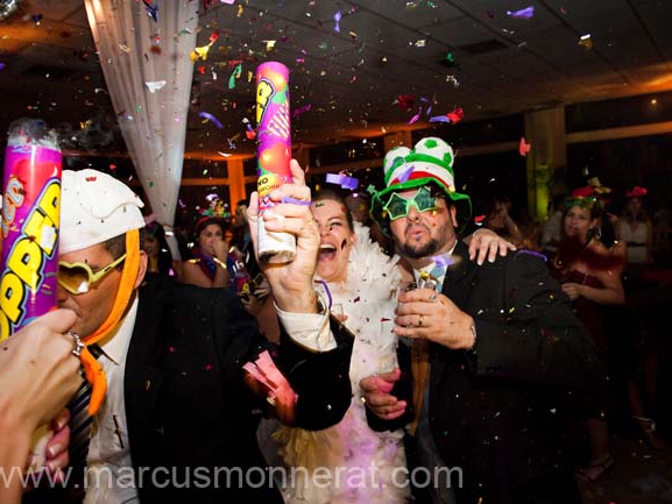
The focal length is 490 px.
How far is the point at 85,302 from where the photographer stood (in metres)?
1.33

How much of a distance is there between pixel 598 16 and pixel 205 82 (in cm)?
500

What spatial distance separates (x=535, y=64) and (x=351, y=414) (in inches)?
269

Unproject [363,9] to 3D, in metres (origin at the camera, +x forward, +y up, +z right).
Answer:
(4.76, 2.38, 0.28)

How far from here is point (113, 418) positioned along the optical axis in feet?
4.78

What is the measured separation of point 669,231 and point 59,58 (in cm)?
1050

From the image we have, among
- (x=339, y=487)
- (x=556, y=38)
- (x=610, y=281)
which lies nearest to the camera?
(x=339, y=487)

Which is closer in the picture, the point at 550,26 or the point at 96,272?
the point at 96,272

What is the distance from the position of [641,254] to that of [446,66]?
3.63 m

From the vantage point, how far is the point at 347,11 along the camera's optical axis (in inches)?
188

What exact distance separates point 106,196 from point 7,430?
2.67 feet

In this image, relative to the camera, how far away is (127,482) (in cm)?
144

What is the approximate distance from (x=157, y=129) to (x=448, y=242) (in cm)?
342

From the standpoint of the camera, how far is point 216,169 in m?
17.4

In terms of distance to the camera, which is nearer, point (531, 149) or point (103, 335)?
point (103, 335)

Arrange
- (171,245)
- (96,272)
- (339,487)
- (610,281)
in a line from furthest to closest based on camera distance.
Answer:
(171,245)
(610,281)
(339,487)
(96,272)

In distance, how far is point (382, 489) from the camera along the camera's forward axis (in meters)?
1.99

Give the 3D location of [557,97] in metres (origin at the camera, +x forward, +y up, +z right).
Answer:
(9.74, 3.13, 4.48)

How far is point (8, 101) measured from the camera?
24.8 feet

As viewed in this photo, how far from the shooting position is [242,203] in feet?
16.4

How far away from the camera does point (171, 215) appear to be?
502 cm

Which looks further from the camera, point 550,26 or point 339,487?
point 550,26

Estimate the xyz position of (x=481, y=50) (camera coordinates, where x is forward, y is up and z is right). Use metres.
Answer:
(6.40, 2.67, 1.93)
